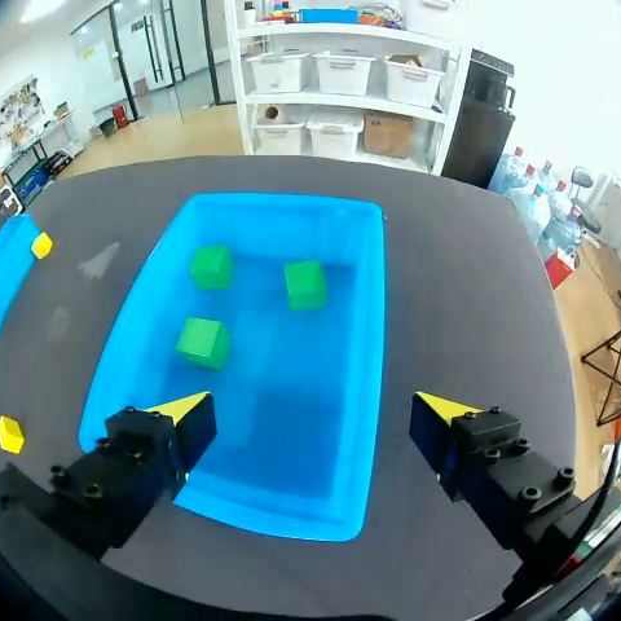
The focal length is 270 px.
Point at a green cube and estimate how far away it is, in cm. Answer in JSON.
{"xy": [307, 287], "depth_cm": 21.1}
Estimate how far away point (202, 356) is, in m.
0.18
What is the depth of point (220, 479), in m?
0.16
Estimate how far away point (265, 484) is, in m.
0.16
